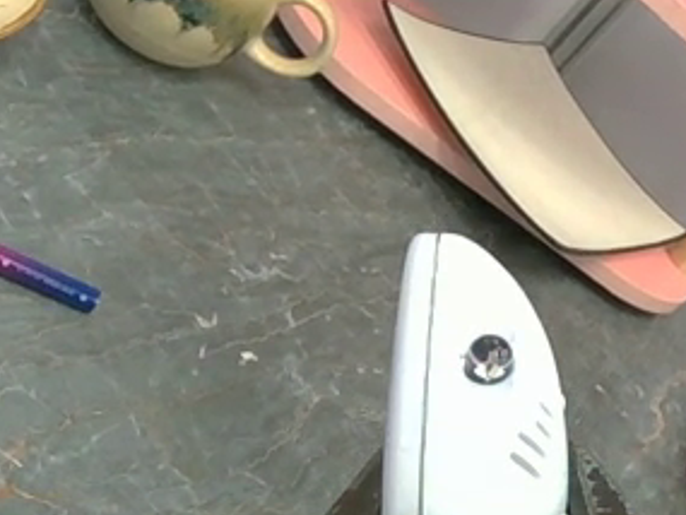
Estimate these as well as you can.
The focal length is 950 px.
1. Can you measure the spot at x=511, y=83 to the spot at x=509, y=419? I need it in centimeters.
It comes to 65.7 centimeters.
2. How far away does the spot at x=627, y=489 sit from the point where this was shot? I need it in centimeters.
It's roughly 54.3 centimeters from the lens.
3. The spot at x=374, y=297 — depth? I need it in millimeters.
The camera is 524 millimeters from the spot at x=374, y=297.
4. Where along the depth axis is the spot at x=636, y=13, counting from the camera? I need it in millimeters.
About 921 millimeters from the camera.
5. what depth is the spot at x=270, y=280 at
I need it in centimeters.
48.4 centimeters, roughly.
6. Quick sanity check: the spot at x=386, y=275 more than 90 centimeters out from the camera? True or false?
false
